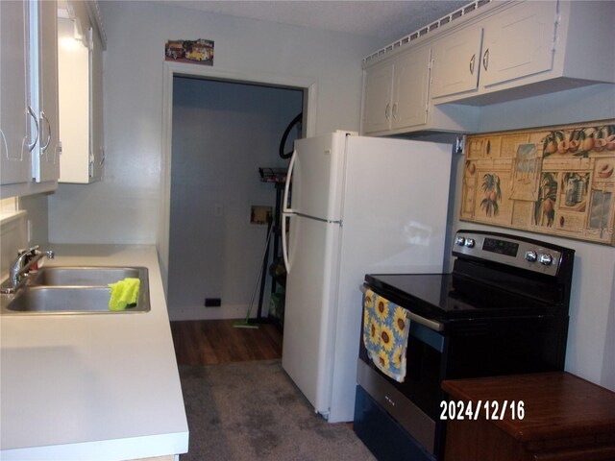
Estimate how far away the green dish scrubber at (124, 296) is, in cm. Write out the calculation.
Edge pixels: (124, 278), (124, 310)
Real size ~ 12.4 cm
Apparent size = 310 - 278 = 32 px
Focal length ~ 490 px
Depth = focal length * real size / apparent size = 490 * 12.4 / 32 = 189.9 cm
